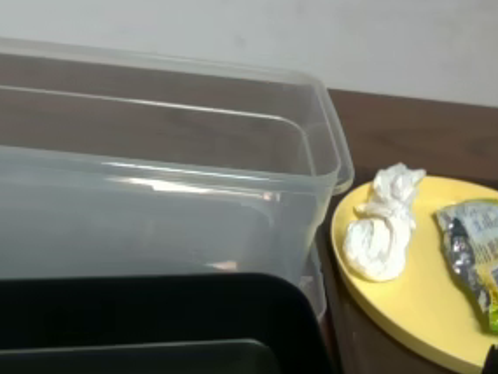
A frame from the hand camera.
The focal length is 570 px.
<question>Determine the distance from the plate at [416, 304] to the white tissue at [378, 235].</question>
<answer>about 4.8 cm</answer>
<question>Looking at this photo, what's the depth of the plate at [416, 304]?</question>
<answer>about 34.5 cm</answer>
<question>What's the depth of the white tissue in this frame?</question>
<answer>about 36.4 cm</answer>
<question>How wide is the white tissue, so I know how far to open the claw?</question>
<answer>about 3.4 cm</answer>
